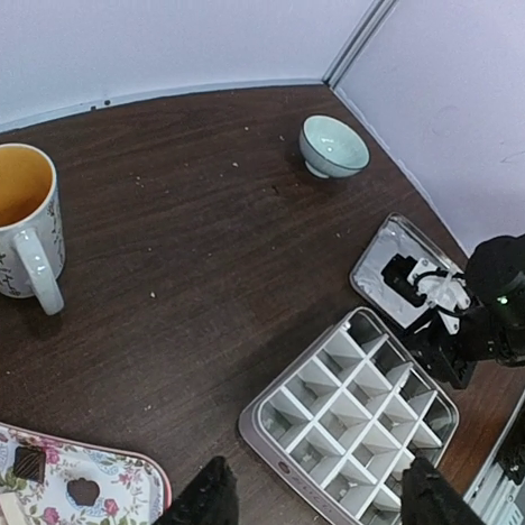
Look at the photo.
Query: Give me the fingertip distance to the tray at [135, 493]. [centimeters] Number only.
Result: 25.7
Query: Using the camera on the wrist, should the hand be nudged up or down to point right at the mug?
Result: up
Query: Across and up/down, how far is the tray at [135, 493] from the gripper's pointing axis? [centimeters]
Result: left by 15.4, then down by 18.2
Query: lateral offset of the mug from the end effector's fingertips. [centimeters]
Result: left by 27.8
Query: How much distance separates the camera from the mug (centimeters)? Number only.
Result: 25.3
